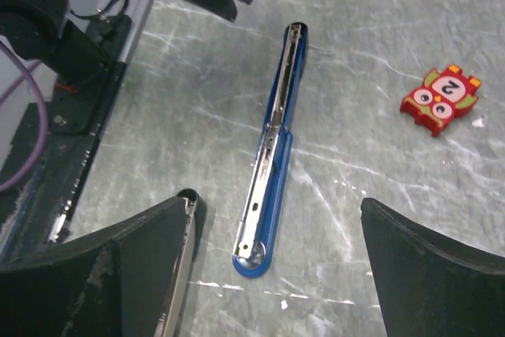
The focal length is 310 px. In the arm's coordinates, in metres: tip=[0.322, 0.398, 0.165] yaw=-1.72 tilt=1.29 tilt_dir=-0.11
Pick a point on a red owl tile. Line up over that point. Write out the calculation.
Red owl tile: pixel (440, 98)
Where the gripper would land: (303, 251)
Offset right in the image ≈ 0.143 m
Offset up in the image ≈ 0.141 m
Image right, in the arm's axes = (cos(yaw), sin(yaw)) = (cos(-1.72), sin(-1.72)) = (-0.149, -0.989)
Image up, in the arm's axes = (-sin(yaw), cos(yaw)) = (0.989, -0.149)
Move = offset right * image right + offset up * image up = 0.143 * (-0.149, -0.989) + 0.141 * (0.989, -0.149) = (0.118, -0.162) m
Target = tip + move = (0.322, 0.398) + (0.118, -0.162) = (0.440, 0.236) m
Length of the move = sqrt(0.118^2 + (-0.162)^2) = 0.200 m
Lined up to begin with (within 0.02 m)? 0.200 >= 0.02, so no
